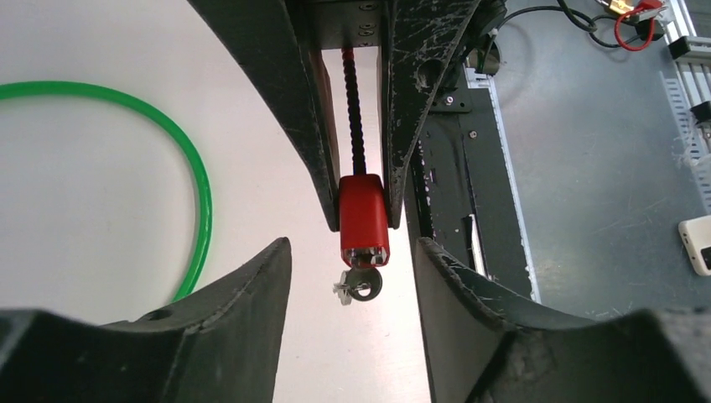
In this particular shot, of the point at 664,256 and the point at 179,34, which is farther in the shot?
the point at 664,256

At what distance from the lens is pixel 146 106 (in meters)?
0.365

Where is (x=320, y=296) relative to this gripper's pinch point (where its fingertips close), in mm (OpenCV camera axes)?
(-36, 79, 223)

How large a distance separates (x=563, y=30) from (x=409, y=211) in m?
0.409

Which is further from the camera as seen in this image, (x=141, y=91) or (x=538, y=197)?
(x=538, y=197)

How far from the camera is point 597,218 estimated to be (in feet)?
1.598

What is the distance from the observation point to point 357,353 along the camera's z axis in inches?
14.55

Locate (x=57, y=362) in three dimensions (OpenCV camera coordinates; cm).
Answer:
(-3.1, 1.7, 3.7)

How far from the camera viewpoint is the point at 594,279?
46.1cm

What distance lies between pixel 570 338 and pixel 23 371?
0.192 ft

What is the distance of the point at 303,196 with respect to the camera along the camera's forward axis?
15.51 inches

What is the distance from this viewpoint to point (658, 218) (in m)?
0.516

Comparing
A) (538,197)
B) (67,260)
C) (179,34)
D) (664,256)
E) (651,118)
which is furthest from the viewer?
(651,118)

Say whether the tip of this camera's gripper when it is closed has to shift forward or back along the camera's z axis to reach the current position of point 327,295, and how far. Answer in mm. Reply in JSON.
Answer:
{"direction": "forward", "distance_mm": 225}

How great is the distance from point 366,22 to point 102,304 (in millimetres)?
342

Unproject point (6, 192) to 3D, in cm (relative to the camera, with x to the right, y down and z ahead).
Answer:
(-31.7, -0.9, 32.3)

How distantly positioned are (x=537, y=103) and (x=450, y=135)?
0.516 feet

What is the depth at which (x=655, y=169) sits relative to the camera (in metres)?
0.539

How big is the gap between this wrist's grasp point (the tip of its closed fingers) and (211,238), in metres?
0.255

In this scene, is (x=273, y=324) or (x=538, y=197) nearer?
(x=273, y=324)

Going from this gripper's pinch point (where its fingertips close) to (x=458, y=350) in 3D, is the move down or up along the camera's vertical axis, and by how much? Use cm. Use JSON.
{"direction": "down", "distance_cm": 1.8}

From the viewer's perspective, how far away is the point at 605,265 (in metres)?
0.472

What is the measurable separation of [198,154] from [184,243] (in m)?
0.091

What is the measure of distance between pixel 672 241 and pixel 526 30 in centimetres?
37.2

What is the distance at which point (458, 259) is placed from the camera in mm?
422

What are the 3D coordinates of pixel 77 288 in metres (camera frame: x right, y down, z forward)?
(-0.251, 0.077, 0.320)

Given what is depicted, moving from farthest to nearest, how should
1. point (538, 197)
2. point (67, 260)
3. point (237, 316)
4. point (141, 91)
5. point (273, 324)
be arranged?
point (538, 197)
point (141, 91)
point (67, 260)
point (273, 324)
point (237, 316)
